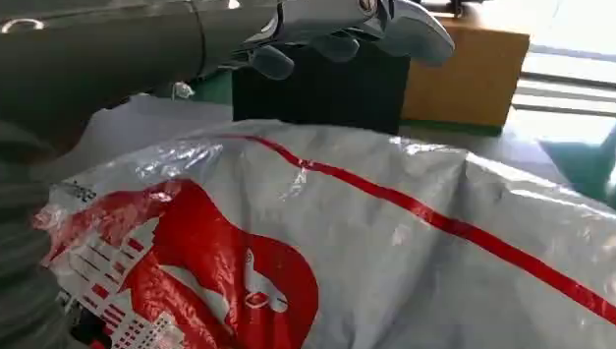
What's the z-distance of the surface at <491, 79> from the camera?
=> It's roughly 490 mm from the lens.
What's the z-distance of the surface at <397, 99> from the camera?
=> It's roughly 361 mm from the lens.
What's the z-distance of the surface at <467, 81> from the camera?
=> It's roughly 493 mm from the lens.
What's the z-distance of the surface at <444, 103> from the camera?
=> It's roughly 508 mm from the lens.
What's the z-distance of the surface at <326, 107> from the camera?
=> It's roughly 376 mm from the lens.
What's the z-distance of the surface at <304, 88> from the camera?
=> It's roughly 370 mm from the lens.
